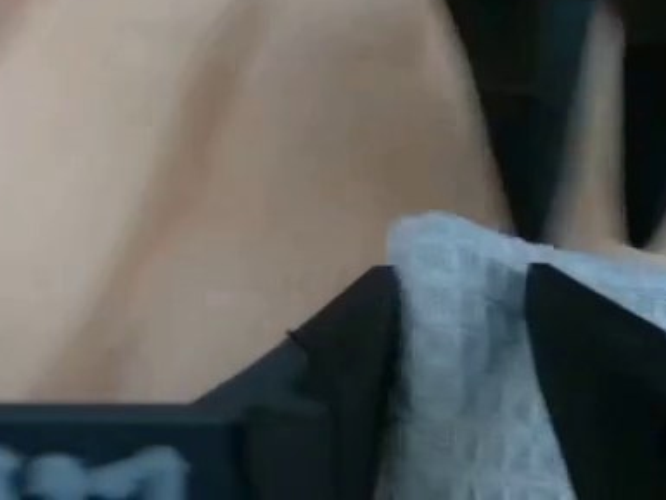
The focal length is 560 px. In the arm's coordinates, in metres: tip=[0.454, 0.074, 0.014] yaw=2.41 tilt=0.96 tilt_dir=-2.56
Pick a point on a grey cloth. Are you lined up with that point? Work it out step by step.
Grey cloth: pixel (473, 450)
Going straight down, the gripper lands at: (457, 286)
Gap right in the image ≈ 0.004 m
Gap up in the image ≈ -0.029 m
Image right, in the arm's axes = (cos(yaw), sin(yaw)) = (cos(2.41), sin(2.41)) = (-0.744, 0.668)
Image up, in the arm's axes = (-sin(yaw), cos(yaw)) = (-0.668, -0.744)
Move = gap right × image right + gap up × image up = 0.004 × (-0.744, 0.668) + (-0.029) × (-0.668, -0.744) = (0.016, 0.024) m
Goal = tip + move = (0.454, 0.074) + (0.016, 0.024) = (0.470, 0.098) m
Length of the move = √(0.016² + 0.024²) = 0.029 m
Lined up (within 0.02 m)? 0.029 ≥ 0.02, so no
